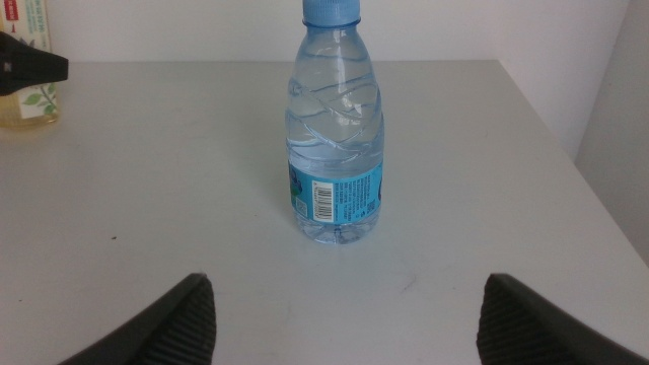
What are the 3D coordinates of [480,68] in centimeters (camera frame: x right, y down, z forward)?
(21.2, -15.1, 59.8)

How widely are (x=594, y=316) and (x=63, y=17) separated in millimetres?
649

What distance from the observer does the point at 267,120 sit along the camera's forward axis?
48.8cm

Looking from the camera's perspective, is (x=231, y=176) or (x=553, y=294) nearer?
(x=553, y=294)

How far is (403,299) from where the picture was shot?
0.286m

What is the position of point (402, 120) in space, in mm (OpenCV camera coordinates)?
(89, -68, 483)

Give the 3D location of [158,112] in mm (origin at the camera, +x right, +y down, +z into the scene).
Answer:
(-175, -80, 507)

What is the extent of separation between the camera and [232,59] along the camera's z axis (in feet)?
2.030

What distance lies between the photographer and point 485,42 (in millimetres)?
598

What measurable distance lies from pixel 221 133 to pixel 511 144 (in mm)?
284

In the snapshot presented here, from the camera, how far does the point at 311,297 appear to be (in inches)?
11.37

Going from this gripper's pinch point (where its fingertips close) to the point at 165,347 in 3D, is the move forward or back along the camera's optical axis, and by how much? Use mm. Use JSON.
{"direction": "back", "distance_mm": 32}

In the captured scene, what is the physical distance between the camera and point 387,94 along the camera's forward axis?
53.6cm

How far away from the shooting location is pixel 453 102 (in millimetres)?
515

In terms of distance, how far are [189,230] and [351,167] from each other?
13.9 centimetres

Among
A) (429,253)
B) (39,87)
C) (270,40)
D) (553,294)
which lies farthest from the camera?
(270,40)

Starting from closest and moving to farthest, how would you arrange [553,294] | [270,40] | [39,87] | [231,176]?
[553,294], [231,176], [39,87], [270,40]

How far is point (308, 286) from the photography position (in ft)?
0.972

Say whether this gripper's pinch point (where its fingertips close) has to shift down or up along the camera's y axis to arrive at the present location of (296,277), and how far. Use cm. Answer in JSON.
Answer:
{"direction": "down", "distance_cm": 2.9}

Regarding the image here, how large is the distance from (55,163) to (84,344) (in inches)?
8.70

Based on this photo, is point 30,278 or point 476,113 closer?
point 30,278

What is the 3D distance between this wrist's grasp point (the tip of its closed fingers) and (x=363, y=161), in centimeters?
17.3

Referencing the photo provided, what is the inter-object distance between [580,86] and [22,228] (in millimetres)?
670

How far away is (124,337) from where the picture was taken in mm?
84

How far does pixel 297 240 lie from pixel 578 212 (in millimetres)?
217

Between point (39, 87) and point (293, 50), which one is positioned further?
point (293, 50)

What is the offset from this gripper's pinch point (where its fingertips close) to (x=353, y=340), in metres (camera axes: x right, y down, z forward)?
(0.013, 0.057, 0.144)
